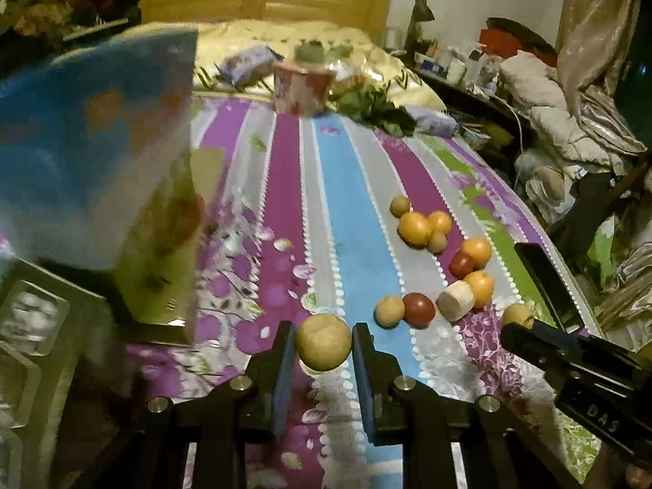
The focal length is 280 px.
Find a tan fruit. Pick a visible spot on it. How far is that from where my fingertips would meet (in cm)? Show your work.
Where the fingertips would meet: at (326, 333), depth ≈ 13.1 cm
Tan fruit: at (323, 341), depth ≈ 11.1 cm
Ahead = object depth − fingertip depth = 11.1 − 13.1 = -2.0 cm
Right of the fingertips ≈ -0.1 cm
Down from the fingertips ≈ -0.2 cm
Straight-line distance = √(ahead² + right² + down²) = √((-2.0)² + (-0.1)² + (-0.2)²) = 2.0 cm
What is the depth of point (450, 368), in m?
0.212
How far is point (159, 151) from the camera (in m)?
0.152
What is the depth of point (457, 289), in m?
0.241
